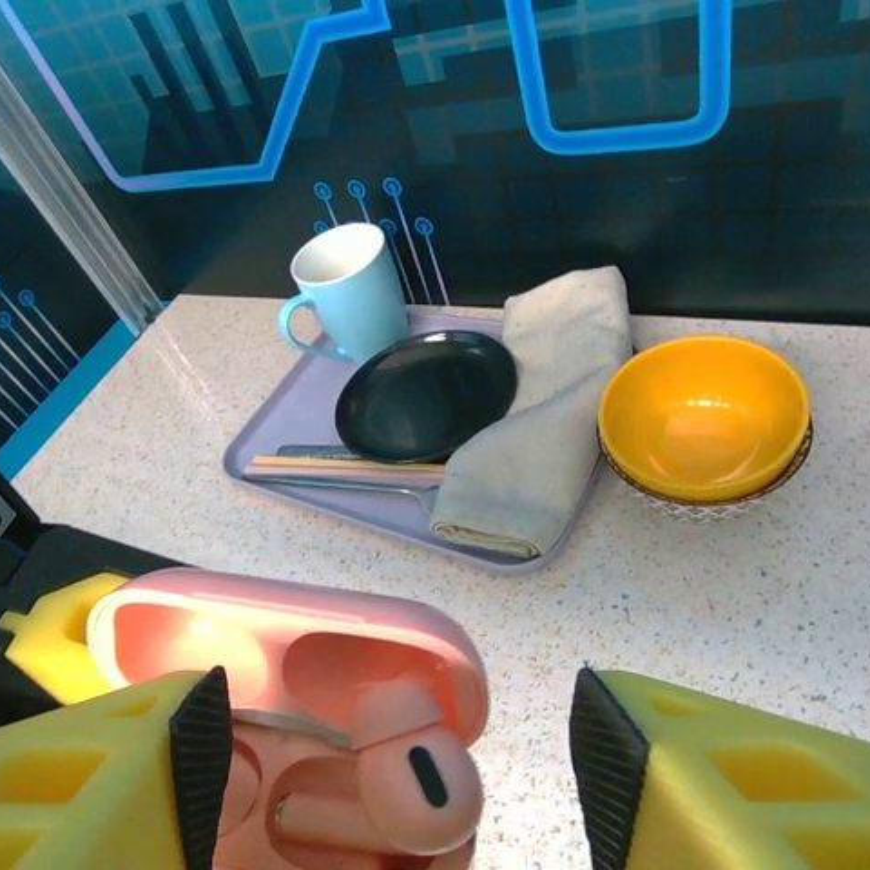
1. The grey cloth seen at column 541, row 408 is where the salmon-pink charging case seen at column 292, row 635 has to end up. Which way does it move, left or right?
right
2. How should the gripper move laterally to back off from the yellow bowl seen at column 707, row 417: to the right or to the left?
left
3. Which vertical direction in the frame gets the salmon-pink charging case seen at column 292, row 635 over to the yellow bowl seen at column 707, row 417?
up
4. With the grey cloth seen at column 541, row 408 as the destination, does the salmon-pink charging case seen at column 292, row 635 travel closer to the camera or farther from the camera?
farther
